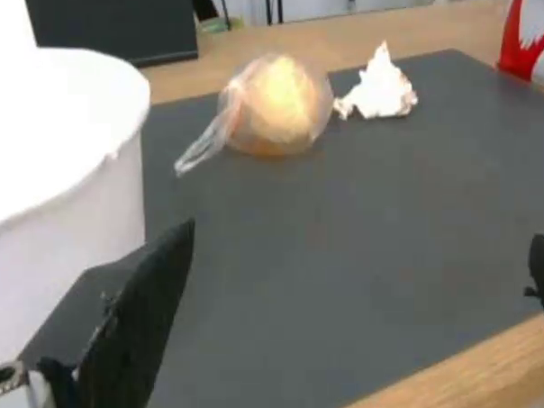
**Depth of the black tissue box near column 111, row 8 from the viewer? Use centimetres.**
about 62.4 centimetres

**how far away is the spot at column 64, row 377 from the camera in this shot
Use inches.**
about 3.1 inches

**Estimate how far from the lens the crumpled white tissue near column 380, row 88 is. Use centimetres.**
about 47.5 centimetres

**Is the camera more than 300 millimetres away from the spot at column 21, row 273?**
no

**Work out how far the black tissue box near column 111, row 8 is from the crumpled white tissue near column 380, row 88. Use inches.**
about 14.7 inches

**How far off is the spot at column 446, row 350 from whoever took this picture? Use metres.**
about 0.232 metres

